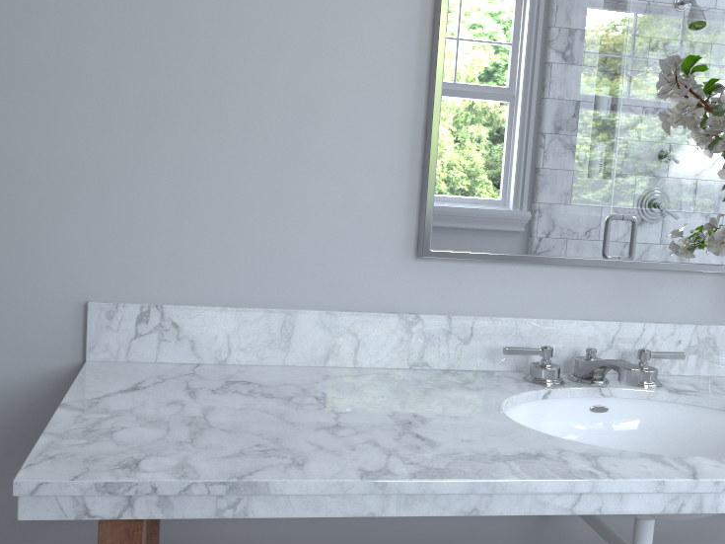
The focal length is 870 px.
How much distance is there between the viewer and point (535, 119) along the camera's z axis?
170 centimetres

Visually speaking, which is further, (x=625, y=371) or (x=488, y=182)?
(x=488, y=182)

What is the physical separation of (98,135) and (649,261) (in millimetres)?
1101

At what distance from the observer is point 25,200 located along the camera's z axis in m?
1.58

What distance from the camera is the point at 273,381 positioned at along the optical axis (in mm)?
1551

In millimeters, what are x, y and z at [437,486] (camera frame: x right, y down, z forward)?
(94, 269, 1100)

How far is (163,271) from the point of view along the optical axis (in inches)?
64.4

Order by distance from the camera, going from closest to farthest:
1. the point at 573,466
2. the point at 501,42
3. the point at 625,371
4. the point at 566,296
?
the point at 573,466 < the point at 625,371 < the point at 501,42 < the point at 566,296

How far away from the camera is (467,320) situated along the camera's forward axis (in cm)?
173

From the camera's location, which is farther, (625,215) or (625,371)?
(625,215)

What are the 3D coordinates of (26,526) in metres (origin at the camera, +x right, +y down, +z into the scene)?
(-0.63, 0.48, 1.65)

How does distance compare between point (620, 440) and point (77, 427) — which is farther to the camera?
point (620, 440)

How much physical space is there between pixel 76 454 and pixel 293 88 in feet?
2.67

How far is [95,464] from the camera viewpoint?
1076 mm

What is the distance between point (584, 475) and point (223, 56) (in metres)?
0.97

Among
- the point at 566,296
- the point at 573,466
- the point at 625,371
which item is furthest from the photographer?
the point at 566,296

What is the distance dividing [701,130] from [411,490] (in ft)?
3.52

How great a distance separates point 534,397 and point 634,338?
0.32 meters

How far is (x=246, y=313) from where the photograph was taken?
1653mm

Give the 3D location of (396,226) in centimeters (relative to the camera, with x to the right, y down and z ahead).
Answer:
(7, -9, 170)

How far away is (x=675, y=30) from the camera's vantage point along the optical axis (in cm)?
173

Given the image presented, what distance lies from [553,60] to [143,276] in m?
0.88

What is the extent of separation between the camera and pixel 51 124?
1572mm
